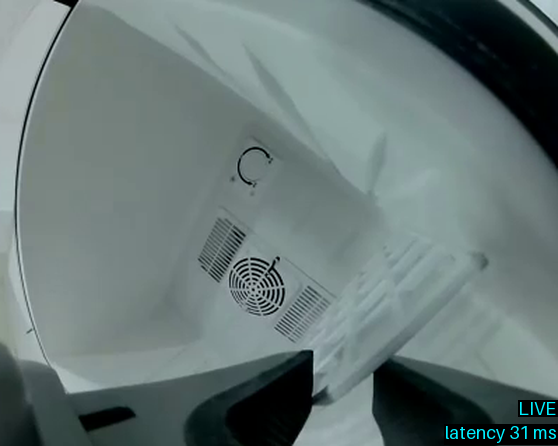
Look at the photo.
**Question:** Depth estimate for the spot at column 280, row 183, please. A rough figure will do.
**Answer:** I'd estimate 0.25 m.

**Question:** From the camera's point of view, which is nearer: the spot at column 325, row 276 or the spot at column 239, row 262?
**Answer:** The spot at column 325, row 276 is closer to the camera.

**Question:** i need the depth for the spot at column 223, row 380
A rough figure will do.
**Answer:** 0.06 m or so.

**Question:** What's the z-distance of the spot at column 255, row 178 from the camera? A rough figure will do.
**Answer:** Roughly 0.26 m.

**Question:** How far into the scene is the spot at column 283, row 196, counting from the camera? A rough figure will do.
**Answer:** The spot at column 283, row 196 sits about 0.25 m away.

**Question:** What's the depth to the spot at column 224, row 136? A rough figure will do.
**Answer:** Roughly 0.24 m.

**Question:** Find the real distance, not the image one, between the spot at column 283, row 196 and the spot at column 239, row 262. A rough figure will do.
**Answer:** Straight line: 0.10 m.

